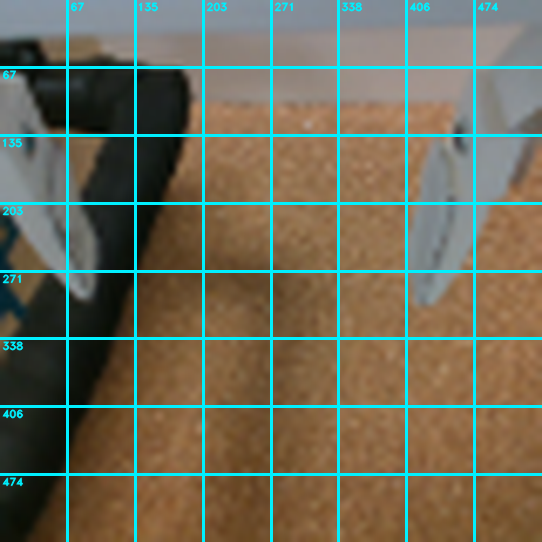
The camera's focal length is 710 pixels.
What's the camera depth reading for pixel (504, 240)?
43.0 cm

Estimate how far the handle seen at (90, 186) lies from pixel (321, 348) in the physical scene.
18.3 cm

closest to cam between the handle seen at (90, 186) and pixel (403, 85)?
the handle seen at (90, 186)

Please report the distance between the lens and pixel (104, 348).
25.0 cm

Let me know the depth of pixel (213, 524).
35.8 cm

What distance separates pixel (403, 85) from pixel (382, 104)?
2.2 cm

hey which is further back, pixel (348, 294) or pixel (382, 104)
pixel (382, 104)

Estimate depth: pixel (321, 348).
40.6 cm

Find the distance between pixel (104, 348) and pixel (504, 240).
27.2 cm

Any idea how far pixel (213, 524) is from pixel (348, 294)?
15.1 cm

